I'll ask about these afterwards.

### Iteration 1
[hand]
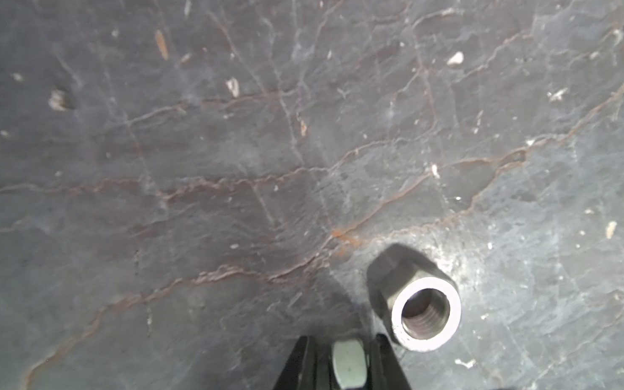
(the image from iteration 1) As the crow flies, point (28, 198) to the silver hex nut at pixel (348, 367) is 0.10 m.
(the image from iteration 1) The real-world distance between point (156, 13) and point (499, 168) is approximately 0.12 m.

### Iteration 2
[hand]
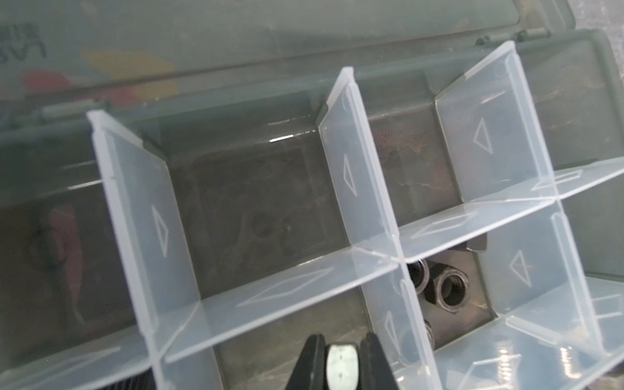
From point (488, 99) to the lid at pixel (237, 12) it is 0.13 m.
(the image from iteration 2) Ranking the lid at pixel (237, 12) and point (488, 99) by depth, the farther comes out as the lid at pixel (237, 12).
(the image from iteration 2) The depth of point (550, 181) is 0.10 m.
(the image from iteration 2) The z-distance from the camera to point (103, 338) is 0.12 m.
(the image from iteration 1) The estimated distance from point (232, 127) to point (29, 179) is 0.06 m.
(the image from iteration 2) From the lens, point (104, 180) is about 0.08 m away.
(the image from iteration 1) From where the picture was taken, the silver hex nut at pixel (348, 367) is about 0.09 m away.
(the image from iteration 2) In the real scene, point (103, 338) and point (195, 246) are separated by 0.05 m, point to point.
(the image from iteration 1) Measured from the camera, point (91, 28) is 0.08 m away.
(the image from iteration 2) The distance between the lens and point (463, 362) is 0.13 m.
